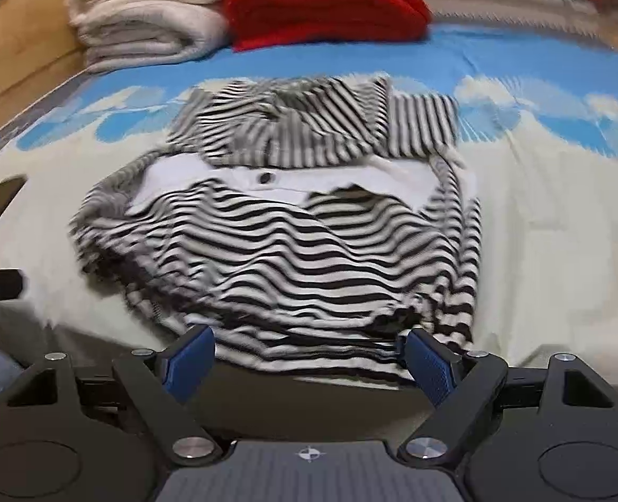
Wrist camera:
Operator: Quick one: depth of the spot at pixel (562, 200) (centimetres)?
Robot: 45.5 cm
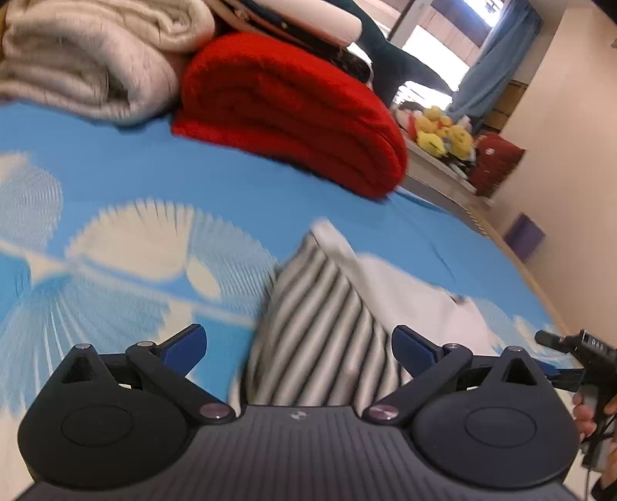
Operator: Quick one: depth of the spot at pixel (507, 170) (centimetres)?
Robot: 121.9 cm
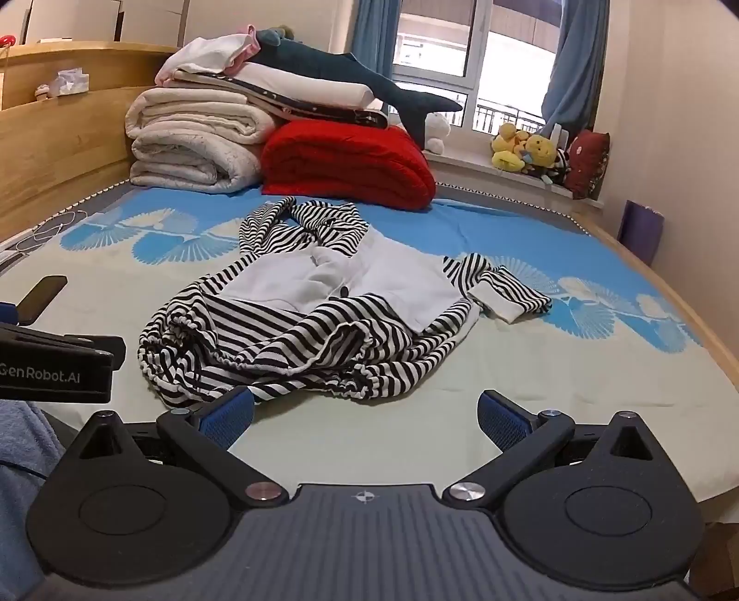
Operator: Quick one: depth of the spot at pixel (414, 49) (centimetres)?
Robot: 185.5 cm
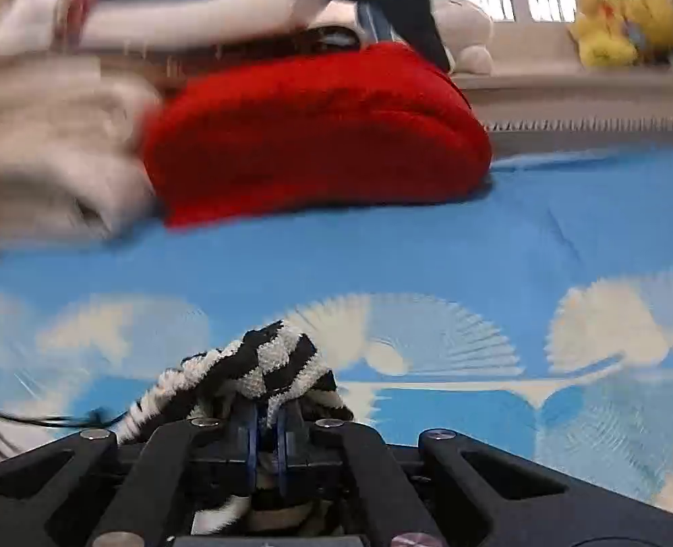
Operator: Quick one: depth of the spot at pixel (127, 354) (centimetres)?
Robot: 54.9 cm
